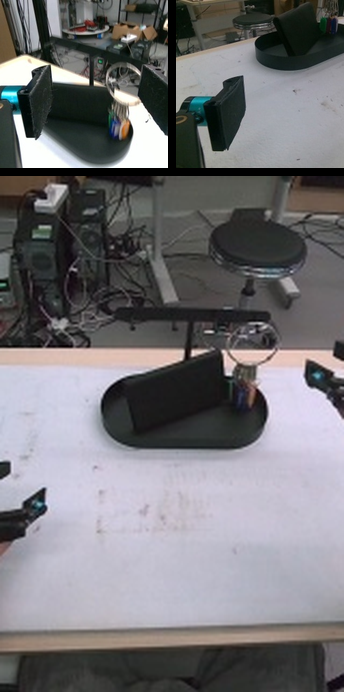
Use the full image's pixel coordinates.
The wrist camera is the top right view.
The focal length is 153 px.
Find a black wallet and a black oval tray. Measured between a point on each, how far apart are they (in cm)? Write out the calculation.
Black wallet: at (298, 29), depth ≈ 34.4 cm
Black oval tray: at (302, 63), depth ≈ 29.7 cm
Gap in the image plane ≈ 8.3 cm
Depth gap = 34.4 − 29.7 = 4.7 cm
Straight-line distance = √(gap in the image plane² + depth gap²) = √(8.3² + 4.7²) = 9.5 cm
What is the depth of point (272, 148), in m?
0.169
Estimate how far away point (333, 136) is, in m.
0.180
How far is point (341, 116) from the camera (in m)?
0.204
